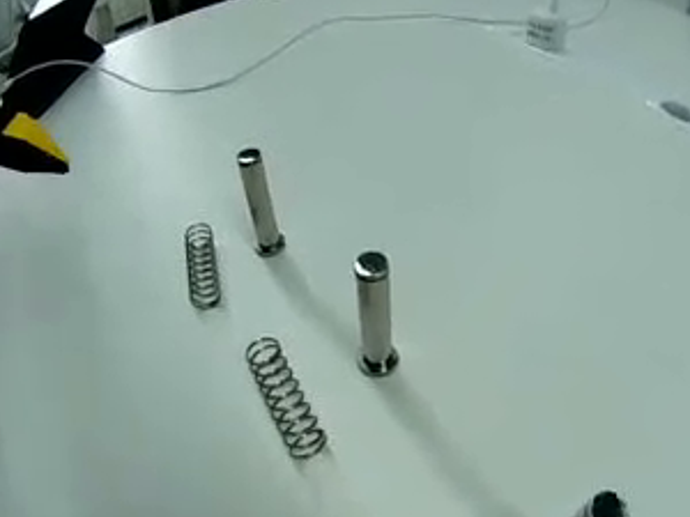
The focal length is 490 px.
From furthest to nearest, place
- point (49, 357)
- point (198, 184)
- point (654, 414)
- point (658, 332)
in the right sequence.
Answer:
point (198, 184), point (49, 357), point (658, 332), point (654, 414)

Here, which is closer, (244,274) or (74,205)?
(244,274)

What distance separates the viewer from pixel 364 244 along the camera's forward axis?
0.253 metres

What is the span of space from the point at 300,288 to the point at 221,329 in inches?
1.68

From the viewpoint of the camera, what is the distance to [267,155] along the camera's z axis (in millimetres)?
329

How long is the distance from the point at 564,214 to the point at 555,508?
17.2 cm

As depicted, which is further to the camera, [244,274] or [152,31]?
[152,31]

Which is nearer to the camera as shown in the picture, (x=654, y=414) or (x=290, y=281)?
(x=654, y=414)

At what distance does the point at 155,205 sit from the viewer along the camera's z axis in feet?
0.993

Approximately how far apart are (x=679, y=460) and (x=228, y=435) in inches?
7.31

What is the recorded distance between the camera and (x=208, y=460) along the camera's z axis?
174 millimetres

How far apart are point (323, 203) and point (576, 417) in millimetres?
180

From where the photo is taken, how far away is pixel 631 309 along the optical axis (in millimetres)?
206

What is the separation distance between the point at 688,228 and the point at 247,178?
258mm

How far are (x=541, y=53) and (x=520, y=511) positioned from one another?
46.2 cm

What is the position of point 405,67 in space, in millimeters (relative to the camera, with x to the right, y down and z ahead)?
(52, -180, 426)

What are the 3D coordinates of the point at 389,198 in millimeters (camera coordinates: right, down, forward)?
(25, -35, 280)

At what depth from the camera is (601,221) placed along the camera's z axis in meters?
0.254

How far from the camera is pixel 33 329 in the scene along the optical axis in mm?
237

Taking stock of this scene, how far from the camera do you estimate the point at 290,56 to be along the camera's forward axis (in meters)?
0.473

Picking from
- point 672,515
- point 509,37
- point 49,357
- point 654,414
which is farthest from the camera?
point 509,37

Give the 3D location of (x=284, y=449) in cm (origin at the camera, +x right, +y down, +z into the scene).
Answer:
(-2.5, 7.2, 17.5)

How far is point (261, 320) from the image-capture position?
22.3 cm
